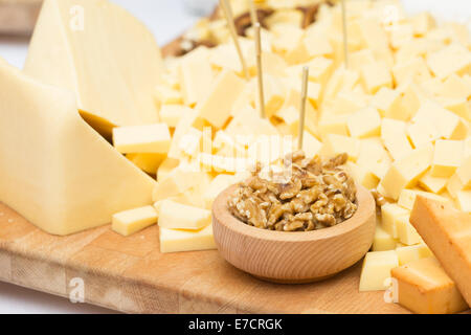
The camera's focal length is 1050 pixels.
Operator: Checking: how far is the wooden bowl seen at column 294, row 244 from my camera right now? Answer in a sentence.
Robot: The range from the camera to the wooden bowl seen at column 294, row 244 is 65.0 centimeters.
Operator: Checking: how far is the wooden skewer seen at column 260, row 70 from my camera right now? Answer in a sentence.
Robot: The range from the camera to the wooden skewer seen at column 260, row 70 is 79.4 centimeters.
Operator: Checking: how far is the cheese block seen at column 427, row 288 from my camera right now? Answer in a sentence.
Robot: The range from the camera to the cheese block seen at column 427, row 288 is 63.1 centimeters.
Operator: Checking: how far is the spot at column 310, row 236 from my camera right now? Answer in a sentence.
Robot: The range from the camera to the spot at column 310, row 236 is 65.5 centimeters.
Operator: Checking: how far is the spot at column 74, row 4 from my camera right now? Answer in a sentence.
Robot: The range from the camera to the spot at column 74, row 4 is 87.2 centimeters.
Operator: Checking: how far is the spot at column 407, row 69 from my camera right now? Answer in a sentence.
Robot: The range from the camera to the spot at column 407, row 69 is 87.4 centimeters.
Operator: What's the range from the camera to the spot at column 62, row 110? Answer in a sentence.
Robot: Measured from the camera, the spot at column 62, row 110 is 73.4 centimeters away.
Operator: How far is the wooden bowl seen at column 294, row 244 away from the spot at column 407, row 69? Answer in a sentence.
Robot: The wooden bowl seen at column 294, row 244 and the spot at column 407, row 69 are 27.9 centimeters apart.
